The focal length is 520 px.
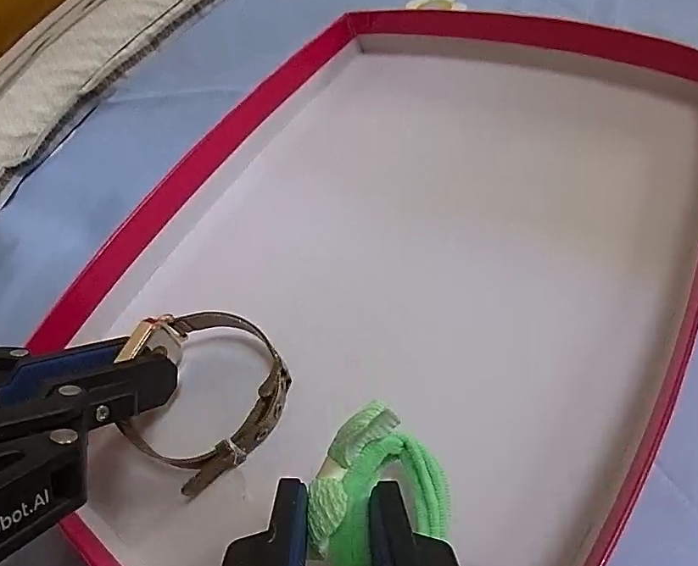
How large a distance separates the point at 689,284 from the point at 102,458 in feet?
0.711

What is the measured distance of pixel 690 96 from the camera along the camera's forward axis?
0.190 meters

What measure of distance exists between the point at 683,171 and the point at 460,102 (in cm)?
10.7

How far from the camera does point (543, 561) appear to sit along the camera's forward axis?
0.112 meters

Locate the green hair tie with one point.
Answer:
(403, 483)

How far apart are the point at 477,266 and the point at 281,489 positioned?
0.335 feet

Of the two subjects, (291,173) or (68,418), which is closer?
(68,418)

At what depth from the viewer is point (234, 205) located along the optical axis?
240mm

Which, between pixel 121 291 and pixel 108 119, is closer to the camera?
pixel 121 291

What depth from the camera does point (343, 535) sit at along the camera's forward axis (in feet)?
0.382

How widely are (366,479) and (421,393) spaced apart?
3.5 cm

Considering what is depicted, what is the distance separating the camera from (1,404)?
131mm

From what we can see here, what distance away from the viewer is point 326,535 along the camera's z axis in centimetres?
11.7

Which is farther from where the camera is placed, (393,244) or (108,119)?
(108,119)

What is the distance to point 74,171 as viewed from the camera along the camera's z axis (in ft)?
1.157

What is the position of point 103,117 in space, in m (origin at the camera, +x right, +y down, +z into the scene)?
(-0.206, -0.149, 0.397)

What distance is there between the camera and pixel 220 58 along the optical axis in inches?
14.53

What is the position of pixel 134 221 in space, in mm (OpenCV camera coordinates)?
(-93, -29, 215)
